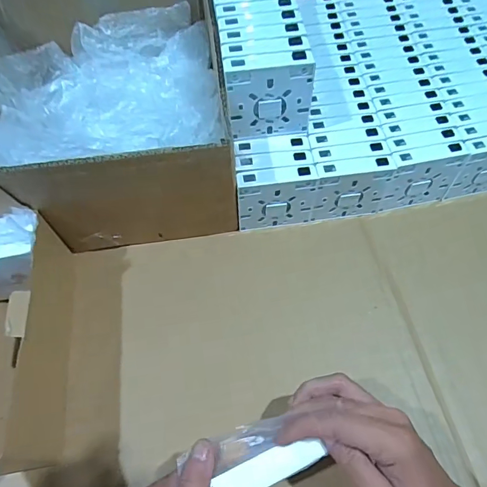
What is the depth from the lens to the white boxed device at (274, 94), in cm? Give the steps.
Edges: (224, 93), (312, 93)
Physical size across the line of sight ≈ 9.0 cm
Size in pixels = 312 - 224 = 88 px
Focal length ≈ 390 px
Distance from the camera = focal length · physical size / size in pixels = 390 · 9.0 / 88 = 39.9 cm
